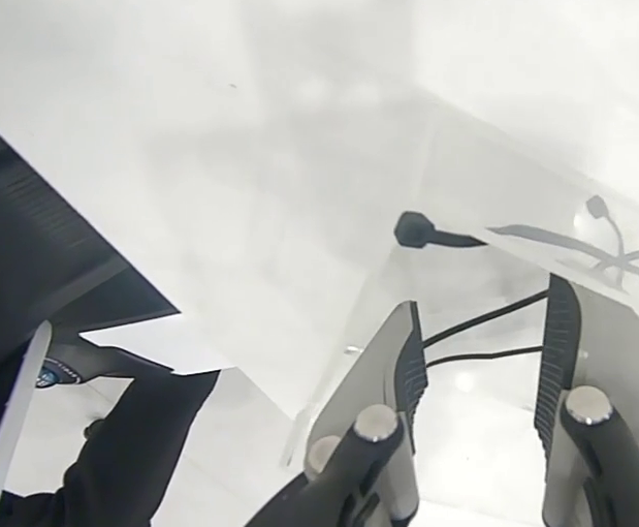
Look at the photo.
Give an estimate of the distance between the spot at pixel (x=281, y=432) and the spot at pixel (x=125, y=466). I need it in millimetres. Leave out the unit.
643

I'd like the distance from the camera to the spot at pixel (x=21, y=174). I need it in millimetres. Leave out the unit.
567

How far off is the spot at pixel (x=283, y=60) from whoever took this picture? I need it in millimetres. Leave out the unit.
108

